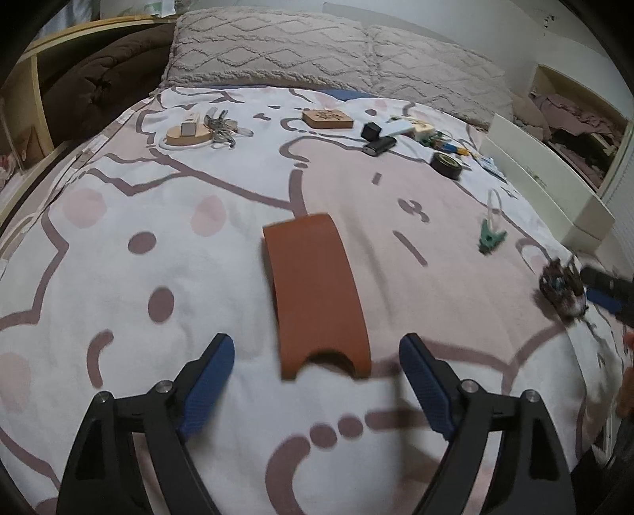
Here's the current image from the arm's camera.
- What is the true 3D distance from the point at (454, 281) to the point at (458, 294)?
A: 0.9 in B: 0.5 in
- B
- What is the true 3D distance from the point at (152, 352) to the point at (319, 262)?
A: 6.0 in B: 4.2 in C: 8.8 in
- B
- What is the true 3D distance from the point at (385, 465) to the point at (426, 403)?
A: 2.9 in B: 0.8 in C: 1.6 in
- C
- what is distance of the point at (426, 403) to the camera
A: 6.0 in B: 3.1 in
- B
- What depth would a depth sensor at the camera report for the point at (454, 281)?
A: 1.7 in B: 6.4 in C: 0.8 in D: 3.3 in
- B
